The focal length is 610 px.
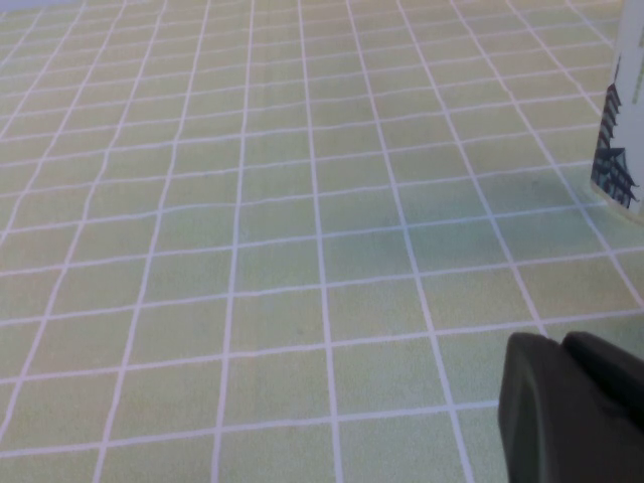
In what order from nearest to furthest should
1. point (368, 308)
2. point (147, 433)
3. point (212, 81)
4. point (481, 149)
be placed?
point (147, 433) < point (368, 308) < point (481, 149) < point (212, 81)

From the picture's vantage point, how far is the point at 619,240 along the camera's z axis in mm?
304

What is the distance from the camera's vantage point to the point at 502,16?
523 millimetres

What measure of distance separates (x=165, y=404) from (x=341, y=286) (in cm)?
9.9

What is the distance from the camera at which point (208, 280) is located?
1.029 ft

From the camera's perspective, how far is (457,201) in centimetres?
34.0

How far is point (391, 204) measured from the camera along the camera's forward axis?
344mm

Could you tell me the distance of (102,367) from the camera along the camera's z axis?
10.92 inches

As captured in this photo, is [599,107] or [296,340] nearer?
[296,340]

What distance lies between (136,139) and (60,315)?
0.166m

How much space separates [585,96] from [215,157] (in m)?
0.249

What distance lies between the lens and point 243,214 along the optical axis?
1.155 feet

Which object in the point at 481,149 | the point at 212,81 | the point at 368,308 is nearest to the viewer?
the point at 368,308

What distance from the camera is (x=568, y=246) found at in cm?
30.5

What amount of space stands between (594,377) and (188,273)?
9.84 inches

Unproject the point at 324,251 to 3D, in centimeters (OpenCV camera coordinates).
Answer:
(0.3, 0.1, 32.1)

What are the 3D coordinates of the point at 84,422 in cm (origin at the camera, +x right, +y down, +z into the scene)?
(-9.8, 7.2, 25.7)

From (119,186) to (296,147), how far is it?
0.116 m

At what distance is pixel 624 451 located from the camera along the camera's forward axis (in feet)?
0.243

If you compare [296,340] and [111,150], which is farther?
[111,150]

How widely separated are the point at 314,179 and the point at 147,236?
0.104 m

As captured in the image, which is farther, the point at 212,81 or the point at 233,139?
the point at 212,81

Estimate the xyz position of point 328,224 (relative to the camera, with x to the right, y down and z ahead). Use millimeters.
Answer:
(6, -14, 337)
